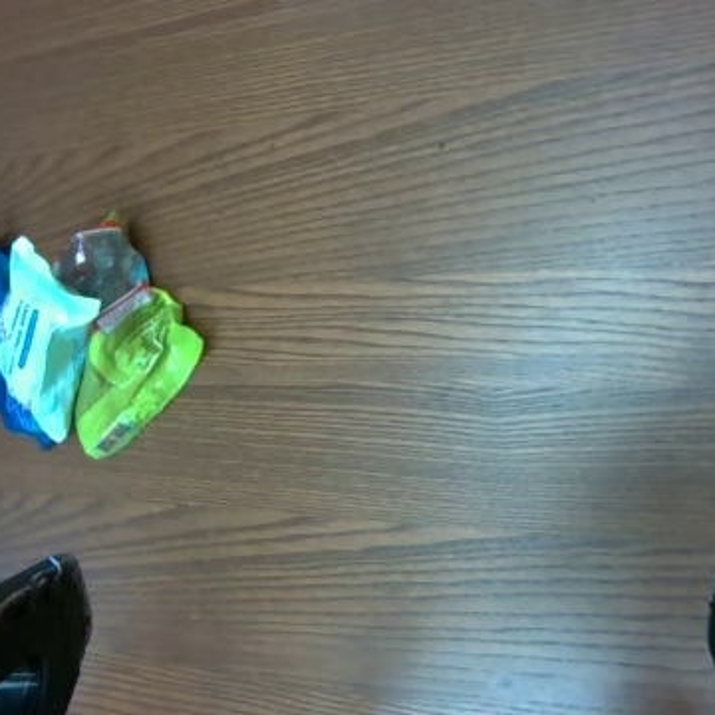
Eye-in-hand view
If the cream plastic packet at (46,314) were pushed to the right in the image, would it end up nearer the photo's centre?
yes
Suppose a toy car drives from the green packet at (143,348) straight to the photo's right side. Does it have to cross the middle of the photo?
yes
